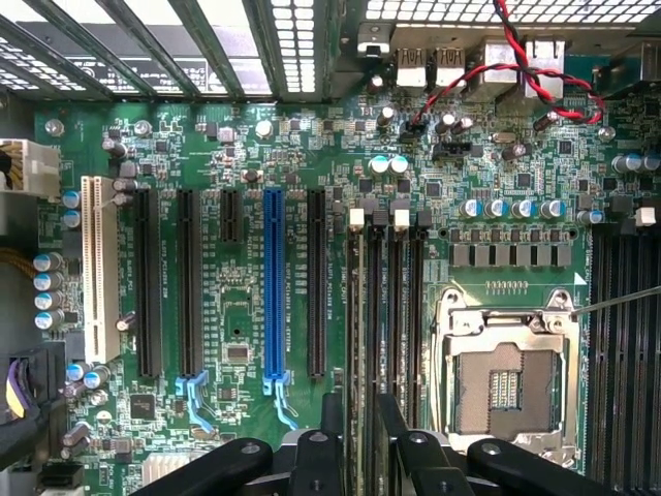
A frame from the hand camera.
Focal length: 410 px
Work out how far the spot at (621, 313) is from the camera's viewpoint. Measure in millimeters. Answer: It's about 205 mm away.
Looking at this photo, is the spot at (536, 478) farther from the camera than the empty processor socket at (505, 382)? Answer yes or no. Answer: no
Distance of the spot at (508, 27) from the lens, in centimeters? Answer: Roughly 9.4 cm.
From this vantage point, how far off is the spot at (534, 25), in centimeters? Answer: That's 16.4 cm.
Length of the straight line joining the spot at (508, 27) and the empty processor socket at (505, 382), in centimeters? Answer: My estimate is 17.0 cm.
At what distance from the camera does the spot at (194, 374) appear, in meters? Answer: It's roughly 0.196 m from the lens.
